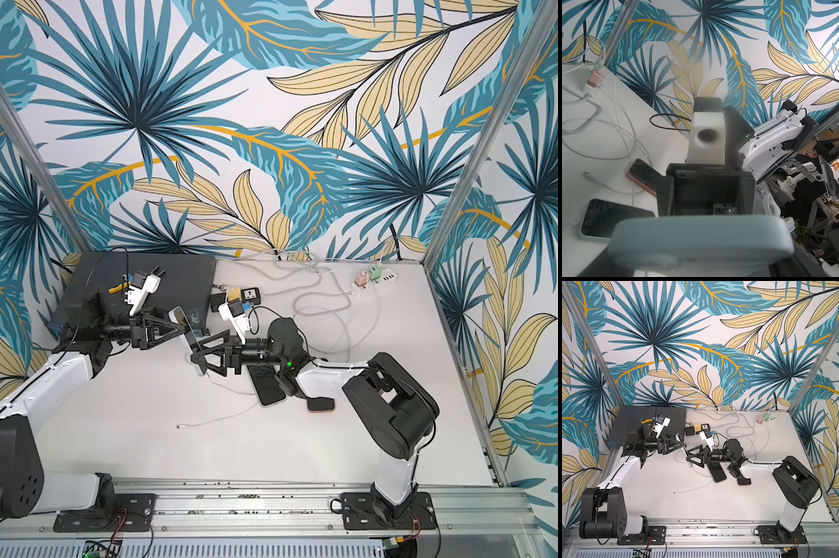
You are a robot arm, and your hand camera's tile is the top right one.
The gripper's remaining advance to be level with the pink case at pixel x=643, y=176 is 11.2 inches.
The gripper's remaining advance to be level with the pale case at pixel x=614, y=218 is 6.0 inches.
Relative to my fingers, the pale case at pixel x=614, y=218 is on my left.
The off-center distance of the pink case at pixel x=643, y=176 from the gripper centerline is 6.5 inches left.
